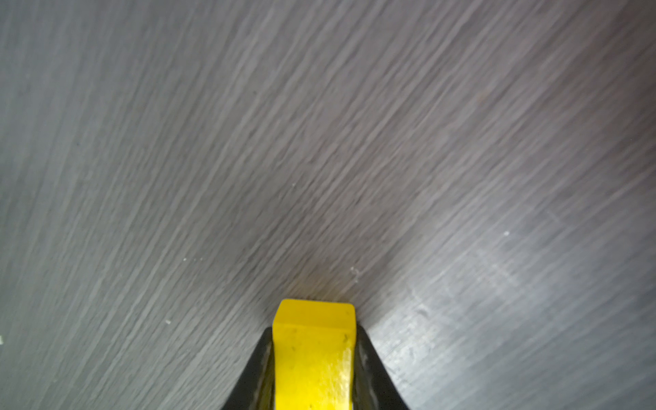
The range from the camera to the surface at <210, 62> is 9cm.
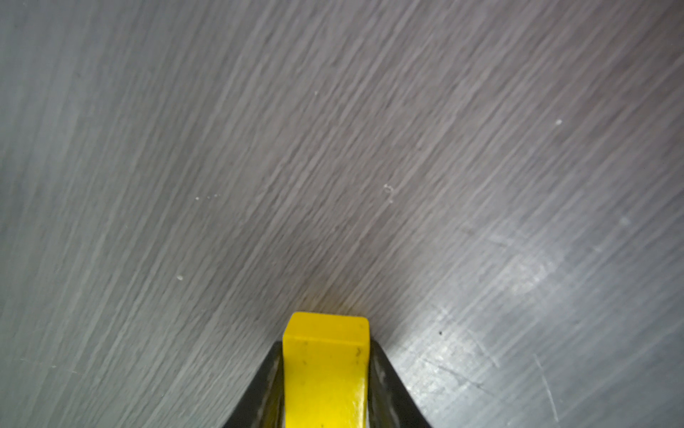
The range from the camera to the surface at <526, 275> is 8cm.
